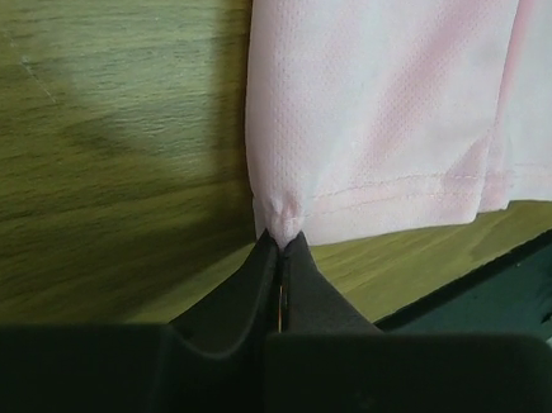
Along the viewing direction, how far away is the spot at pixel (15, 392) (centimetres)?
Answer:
Close to 3.3 cm.
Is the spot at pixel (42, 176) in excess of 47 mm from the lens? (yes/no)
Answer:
yes
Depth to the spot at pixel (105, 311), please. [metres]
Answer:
The depth is 0.133 m.
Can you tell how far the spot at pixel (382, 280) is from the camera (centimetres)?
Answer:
About 21.6 cm from the camera.
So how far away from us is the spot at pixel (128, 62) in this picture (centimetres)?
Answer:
Somewhere near 10.4 cm.
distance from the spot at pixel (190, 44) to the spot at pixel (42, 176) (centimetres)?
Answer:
approx 4.2 cm
